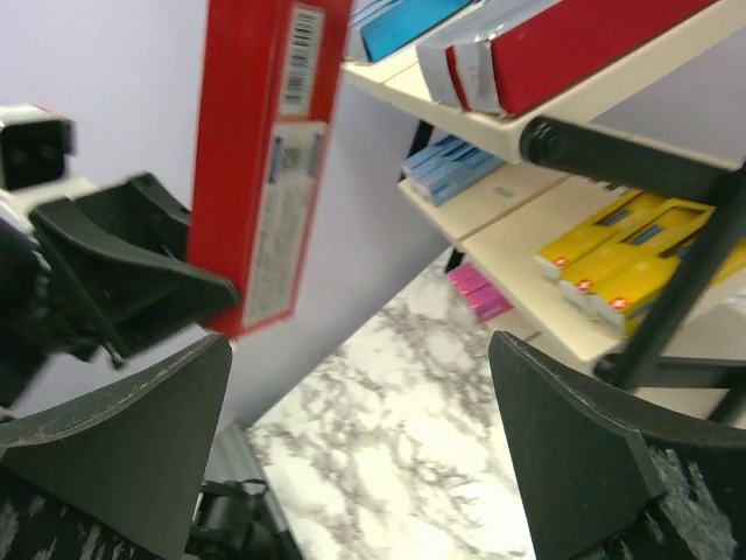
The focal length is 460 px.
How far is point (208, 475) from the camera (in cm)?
80.2
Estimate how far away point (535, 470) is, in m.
0.107
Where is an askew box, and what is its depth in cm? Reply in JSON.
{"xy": [273, 53], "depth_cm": 18.6}
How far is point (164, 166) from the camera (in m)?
0.673
